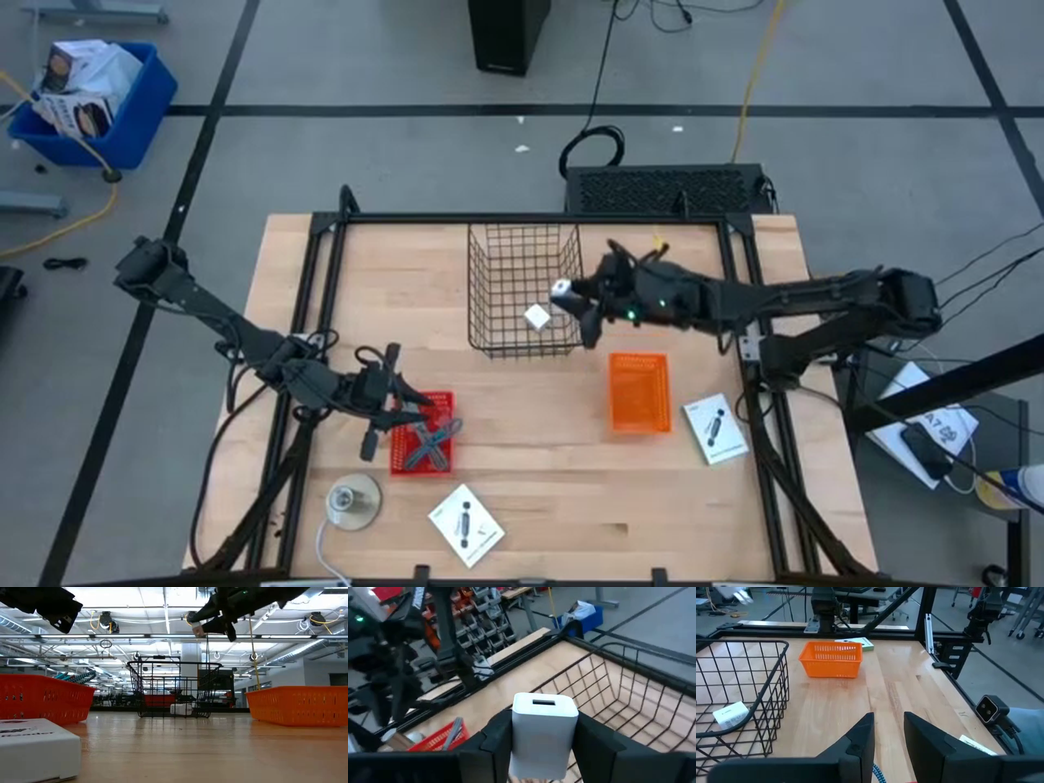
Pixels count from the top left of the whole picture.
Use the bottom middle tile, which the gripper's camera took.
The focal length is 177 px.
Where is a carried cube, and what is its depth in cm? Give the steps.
Position in the image: (544, 729)
Edge pixels: (513, 735), (572, 738)
Size in pixels = √((572 - 513)² + (738 - 735)²) = 59 px
Physical size ≈ 3.1 cm
Distance from the camera = focal length · physical size / size in pixels = 177 · 3.1 / 59 = 9.3 cm
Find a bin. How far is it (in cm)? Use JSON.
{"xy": [631, 690], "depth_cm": 35.8}
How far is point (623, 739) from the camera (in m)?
0.07
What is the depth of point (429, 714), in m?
0.57
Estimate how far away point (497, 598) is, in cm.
188.8
